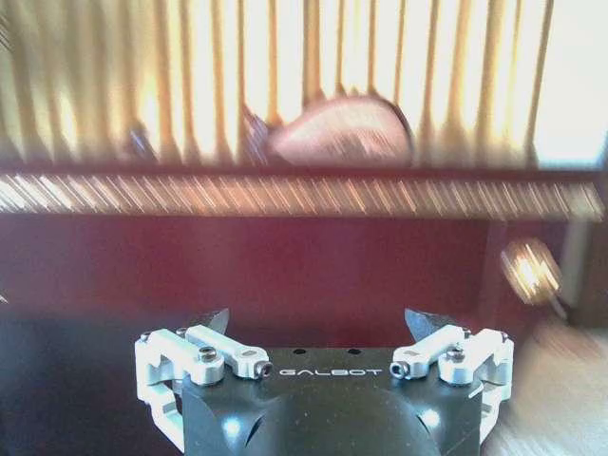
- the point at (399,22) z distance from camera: 6.2 feet
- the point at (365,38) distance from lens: 6.3 feet
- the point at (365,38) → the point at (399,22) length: 0.6 feet
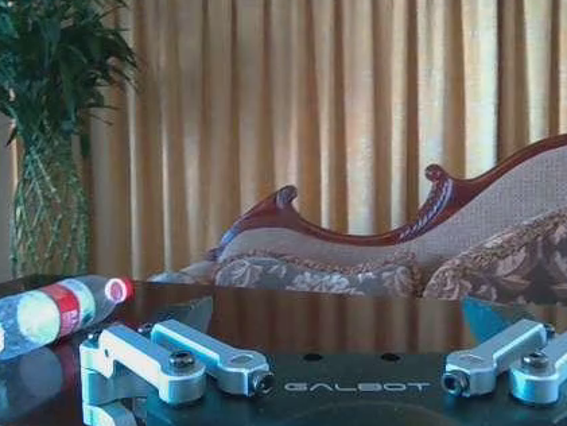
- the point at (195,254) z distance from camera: 9.3 feet
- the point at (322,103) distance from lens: 8.3 feet
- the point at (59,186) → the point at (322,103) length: 4.0 feet
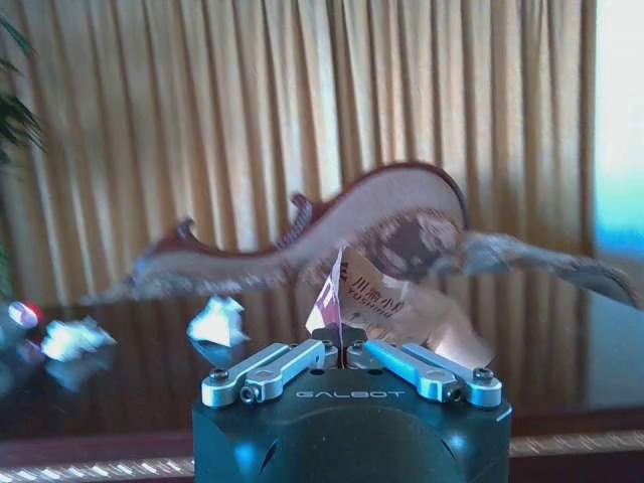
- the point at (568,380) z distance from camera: 1.2 feet
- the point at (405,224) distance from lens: 5.4 feet
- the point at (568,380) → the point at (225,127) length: 7.7 feet
